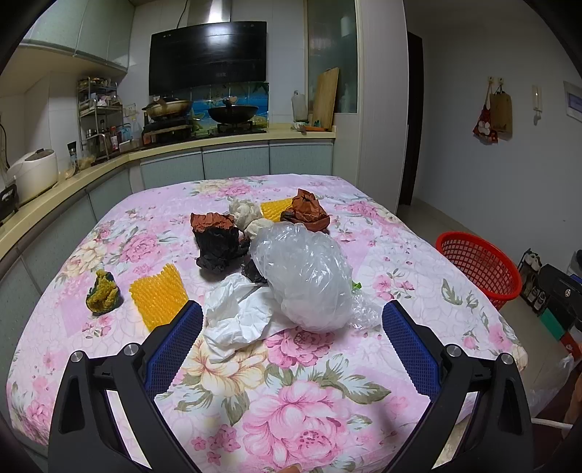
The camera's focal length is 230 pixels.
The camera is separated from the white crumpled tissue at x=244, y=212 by 11.7 in.
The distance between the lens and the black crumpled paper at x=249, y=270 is 9.1 in.
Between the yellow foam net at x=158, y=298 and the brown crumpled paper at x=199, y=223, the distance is 3.7 in.
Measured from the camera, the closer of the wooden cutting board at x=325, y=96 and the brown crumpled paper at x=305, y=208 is the brown crumpled paper.
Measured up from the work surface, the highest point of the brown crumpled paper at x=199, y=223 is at 2.7 in.
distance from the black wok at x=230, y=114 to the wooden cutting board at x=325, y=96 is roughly 22.7 in
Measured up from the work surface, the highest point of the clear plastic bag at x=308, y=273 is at 3.6 in.
